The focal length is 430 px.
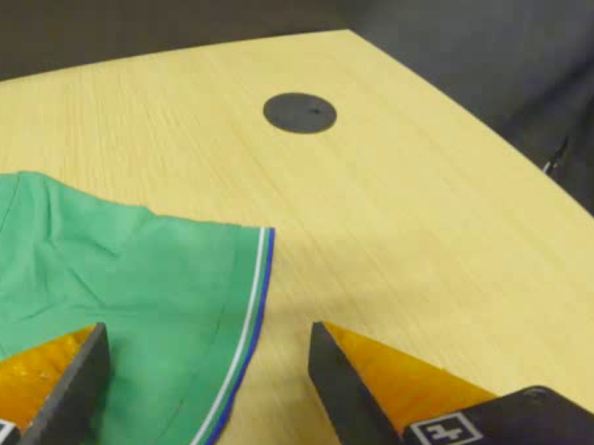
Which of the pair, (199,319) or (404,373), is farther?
(199,319)

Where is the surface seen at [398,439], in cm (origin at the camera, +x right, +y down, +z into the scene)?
(2.7, 5.9, 8.5)

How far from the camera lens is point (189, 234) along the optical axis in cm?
20.2

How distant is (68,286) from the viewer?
17.1 cm

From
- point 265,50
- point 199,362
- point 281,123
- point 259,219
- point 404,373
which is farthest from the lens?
point 265,50

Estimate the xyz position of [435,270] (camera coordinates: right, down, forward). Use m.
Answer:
(0.072, 0.030, 0.208)

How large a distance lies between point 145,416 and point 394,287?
12.8cm

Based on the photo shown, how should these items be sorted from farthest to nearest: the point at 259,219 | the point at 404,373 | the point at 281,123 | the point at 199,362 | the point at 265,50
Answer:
the point at 265,50
the point at 281,123
the point at 259,219
the point at 199,362
the point at 404,373

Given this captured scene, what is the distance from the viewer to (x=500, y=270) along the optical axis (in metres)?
0.212

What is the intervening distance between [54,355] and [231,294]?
8.5 cm

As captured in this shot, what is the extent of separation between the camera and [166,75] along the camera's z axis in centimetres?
30.0

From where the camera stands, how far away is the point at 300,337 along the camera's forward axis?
17.5cm

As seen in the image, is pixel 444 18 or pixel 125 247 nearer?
pixel 125 247

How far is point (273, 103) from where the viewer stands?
11.36 inches

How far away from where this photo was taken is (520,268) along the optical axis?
0.214m

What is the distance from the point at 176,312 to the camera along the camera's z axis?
173mm

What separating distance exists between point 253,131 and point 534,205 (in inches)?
7.86

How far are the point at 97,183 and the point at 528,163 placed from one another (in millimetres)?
296

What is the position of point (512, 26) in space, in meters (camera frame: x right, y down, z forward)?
(0.258, -0.227, 0.377)

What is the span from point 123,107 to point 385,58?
24.8 cm

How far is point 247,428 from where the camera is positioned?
0.145 metres

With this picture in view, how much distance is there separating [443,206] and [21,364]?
0.226m

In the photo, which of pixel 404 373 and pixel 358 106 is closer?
pixel 404 373
